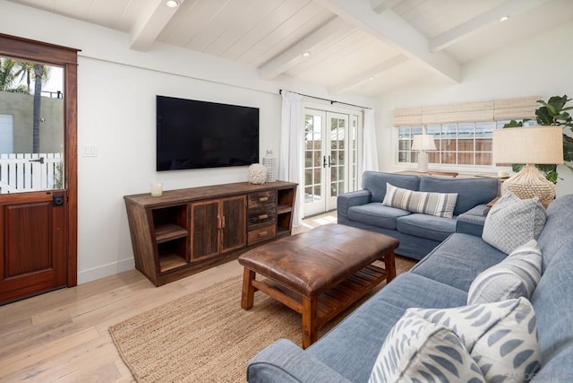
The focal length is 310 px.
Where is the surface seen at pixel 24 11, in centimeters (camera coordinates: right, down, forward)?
(-196, -135, 229)

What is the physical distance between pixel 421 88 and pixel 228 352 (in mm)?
5778

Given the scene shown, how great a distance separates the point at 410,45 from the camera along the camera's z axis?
3744 millimetres

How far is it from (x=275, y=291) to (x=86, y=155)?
2.04 metres

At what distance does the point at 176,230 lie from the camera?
9.46 ft

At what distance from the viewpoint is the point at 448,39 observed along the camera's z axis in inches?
155

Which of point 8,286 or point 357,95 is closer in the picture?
point 8,286

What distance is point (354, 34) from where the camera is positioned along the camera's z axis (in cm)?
366

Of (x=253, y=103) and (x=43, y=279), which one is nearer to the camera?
(x=43, y=279)

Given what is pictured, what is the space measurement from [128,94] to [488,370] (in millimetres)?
3221

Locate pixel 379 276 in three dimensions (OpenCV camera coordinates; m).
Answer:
(0.72, 0.66, 2.39)

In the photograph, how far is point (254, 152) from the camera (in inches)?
160

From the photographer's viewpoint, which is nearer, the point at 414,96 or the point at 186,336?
the point at 186,336

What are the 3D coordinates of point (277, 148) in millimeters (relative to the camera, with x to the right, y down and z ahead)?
(-124, -624, 4453)

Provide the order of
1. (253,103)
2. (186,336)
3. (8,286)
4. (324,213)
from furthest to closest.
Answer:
(324,213) > (253,103) > (8,286) > (186,336)

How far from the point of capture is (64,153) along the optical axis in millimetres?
2572

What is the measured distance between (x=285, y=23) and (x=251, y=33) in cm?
37

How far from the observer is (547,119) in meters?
4.40

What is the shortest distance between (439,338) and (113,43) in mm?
3226

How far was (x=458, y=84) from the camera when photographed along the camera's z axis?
17.9 feet

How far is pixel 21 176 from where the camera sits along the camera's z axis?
2.38 meters

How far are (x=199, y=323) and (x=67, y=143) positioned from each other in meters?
1.84

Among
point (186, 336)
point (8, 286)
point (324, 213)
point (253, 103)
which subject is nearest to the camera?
point (186, 336)
